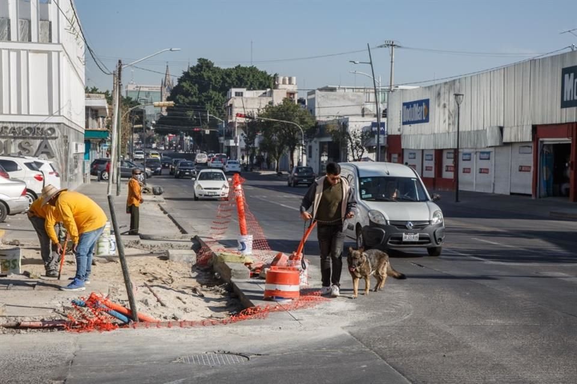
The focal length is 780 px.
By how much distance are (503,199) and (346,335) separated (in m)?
34.7

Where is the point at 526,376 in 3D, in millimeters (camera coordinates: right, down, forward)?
(2097, 1627, 6852)

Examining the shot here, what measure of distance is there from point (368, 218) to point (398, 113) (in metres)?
46.9

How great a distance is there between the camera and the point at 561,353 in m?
7.75

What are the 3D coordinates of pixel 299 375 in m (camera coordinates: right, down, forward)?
(0.10, 1.62, 6.87)

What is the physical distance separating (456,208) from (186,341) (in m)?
29.6

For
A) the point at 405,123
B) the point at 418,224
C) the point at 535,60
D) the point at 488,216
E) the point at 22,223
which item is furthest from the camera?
the point at 405,123

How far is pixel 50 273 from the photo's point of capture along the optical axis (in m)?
12.1

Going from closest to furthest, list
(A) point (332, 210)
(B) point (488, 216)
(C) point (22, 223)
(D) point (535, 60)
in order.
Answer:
(A) point (332, 210)
(C) point (22, 223)
(B) point (488, 216)
(D) point (535, 60)

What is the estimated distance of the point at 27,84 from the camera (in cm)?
3641

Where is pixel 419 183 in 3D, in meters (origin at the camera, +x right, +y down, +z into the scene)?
(2.87, -0.19, 17.06)

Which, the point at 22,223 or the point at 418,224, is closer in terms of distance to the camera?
the point at 418,224

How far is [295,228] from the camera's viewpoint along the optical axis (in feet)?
75.0

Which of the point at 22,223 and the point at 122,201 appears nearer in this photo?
the point at 22,223

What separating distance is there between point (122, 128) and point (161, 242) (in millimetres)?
63306

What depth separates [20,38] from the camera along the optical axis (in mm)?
36250

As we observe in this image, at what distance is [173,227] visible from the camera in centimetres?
2308

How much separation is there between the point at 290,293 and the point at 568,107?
3127cm

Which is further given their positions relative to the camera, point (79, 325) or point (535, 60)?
point (535, 60)

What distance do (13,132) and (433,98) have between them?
95.8 feet

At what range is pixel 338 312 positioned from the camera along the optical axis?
9.79 metres

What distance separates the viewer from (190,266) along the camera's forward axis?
15.5 m

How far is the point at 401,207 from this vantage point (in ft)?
52.7
